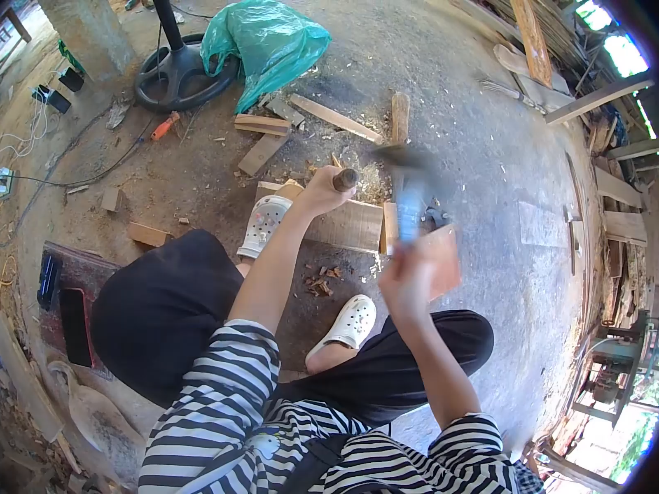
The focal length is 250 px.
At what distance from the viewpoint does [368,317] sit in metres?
0.665

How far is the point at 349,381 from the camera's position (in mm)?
435

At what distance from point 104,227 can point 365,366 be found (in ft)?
2.628

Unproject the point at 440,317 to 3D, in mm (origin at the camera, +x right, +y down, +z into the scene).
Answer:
(207, 128, 422)

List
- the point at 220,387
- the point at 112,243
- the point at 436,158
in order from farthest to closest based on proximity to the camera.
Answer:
the point at 436,158
the point at 112,243
the point at 220,387

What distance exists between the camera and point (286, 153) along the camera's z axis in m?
0.677

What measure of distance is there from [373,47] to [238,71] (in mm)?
562

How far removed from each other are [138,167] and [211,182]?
0.847ft

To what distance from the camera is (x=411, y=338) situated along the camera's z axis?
1.003 feet

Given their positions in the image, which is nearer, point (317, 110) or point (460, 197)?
point (317, 110)

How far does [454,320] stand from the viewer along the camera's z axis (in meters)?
0.413

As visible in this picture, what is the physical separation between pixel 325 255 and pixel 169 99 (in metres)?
0.681

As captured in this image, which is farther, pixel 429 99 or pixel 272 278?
pixel 429 99

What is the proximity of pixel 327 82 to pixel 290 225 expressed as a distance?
0.634 metres

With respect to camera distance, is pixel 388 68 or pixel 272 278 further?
pixel 388 68

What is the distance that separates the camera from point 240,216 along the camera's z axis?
640mm

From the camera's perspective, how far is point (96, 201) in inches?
20.53

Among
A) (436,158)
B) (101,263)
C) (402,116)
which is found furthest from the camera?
(436,158)

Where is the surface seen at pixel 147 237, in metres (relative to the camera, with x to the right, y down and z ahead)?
(-0.468, -0.029, 0.532)

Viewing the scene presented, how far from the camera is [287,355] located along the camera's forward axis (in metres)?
0.638

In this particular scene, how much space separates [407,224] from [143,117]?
912 mm

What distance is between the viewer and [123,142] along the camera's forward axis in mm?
550

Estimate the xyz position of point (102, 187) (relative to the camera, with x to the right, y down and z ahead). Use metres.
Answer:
(-0.692, -0.196, 0.529)
